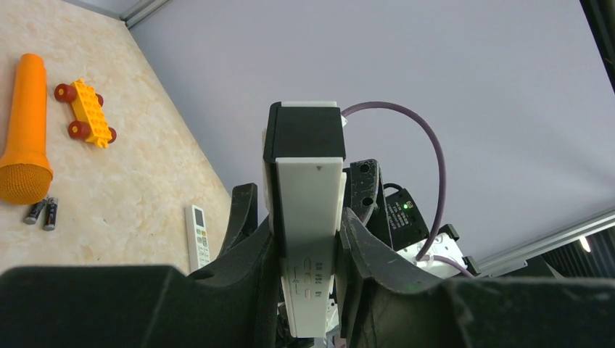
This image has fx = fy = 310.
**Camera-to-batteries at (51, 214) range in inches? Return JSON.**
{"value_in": 14.7}

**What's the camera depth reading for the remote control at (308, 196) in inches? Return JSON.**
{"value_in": 3.7}

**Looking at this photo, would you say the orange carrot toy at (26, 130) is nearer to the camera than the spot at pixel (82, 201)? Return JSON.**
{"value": true}

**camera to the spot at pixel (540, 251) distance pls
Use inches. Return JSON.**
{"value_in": 32.6}

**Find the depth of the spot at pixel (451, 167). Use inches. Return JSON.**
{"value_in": 31.9}

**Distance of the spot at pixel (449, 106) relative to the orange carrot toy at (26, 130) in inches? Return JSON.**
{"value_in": 31.4}

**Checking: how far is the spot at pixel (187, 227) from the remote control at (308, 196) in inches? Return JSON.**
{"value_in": 22.5}

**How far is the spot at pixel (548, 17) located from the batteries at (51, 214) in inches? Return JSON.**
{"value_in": 39.4}

